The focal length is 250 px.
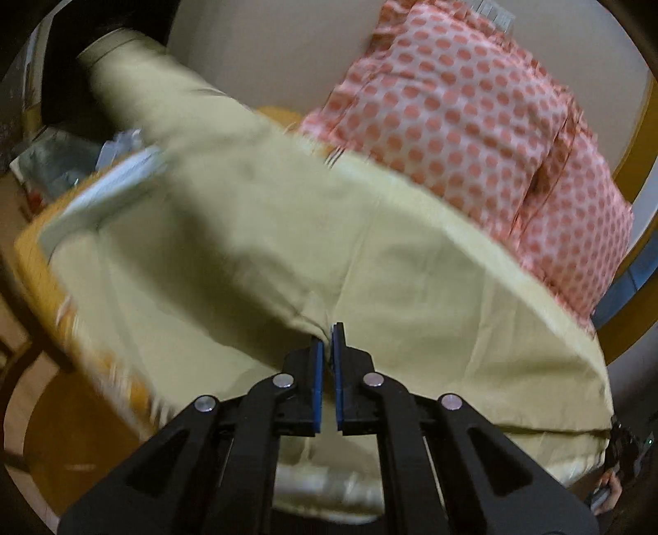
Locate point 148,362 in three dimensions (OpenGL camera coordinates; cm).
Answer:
(-9.3, -4.8, -9.9)

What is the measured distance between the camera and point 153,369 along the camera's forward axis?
9.8 cm

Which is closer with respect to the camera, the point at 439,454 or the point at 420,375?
the point at 439,454

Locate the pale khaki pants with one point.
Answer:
(230, 222)

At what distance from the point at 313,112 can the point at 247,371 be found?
0.51 m

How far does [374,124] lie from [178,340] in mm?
437

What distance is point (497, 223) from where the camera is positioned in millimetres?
415

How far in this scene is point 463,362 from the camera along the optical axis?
0.574ft

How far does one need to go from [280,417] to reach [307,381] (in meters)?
0.02

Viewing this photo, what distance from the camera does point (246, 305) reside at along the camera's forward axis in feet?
0.44

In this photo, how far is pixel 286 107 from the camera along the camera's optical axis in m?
0.52

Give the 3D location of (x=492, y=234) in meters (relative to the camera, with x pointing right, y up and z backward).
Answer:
(0.325, 0.069, -0.415)

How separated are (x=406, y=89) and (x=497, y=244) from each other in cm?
33.8

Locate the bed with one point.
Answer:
(472, 321)

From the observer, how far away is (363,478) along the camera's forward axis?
101 mm

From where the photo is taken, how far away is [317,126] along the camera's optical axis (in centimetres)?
43.6

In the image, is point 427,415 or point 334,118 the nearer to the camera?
point 427,415

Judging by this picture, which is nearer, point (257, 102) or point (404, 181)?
point (404, 181)

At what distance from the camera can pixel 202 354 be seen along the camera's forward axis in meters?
0.11
